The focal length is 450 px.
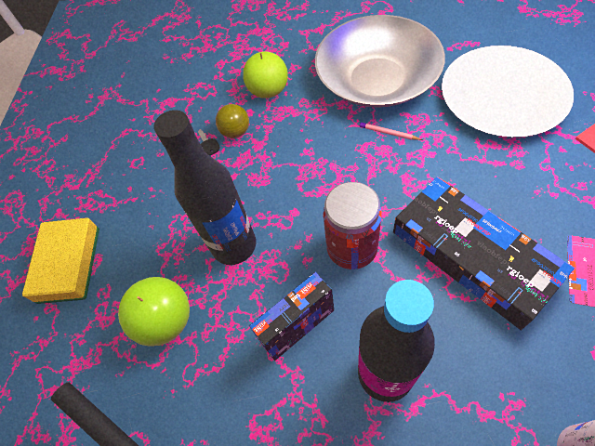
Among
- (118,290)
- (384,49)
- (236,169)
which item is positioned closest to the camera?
(118,290)

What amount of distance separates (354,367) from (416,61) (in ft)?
1.532

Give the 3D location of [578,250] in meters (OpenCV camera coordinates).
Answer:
(0.330, 0.032, 0.530)

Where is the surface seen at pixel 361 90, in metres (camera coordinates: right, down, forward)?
(0.097, -0.201, 0.684)

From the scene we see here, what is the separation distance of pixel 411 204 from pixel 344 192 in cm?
10.5

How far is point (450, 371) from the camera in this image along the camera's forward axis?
0.481 metres

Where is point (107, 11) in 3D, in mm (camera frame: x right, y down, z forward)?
(-361, -401, 855)

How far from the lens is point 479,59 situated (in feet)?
2.214

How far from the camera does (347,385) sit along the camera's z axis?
0.485 m

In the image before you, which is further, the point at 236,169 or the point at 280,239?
the point at 236,169

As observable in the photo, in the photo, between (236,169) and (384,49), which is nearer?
(236,169)

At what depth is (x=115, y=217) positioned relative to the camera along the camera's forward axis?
0.623 meters

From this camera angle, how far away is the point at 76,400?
17.25 inches

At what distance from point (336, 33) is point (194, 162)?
40.7cm

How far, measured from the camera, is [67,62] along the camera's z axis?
79.5cm

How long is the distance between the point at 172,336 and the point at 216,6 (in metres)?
0.618

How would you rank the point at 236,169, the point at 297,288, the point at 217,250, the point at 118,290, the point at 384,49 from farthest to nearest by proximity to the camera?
the point at 384,49, the point at 236,169, the point at 118,290, the point at 217,250, the point at 297,288

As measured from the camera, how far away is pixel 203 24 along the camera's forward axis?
2.646 feet

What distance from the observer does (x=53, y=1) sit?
7.251ft

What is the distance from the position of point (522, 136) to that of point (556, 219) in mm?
119

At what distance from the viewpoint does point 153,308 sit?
1.568 feet

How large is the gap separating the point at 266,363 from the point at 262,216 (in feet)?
0.626

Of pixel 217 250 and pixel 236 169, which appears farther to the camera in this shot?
pixel 236 169
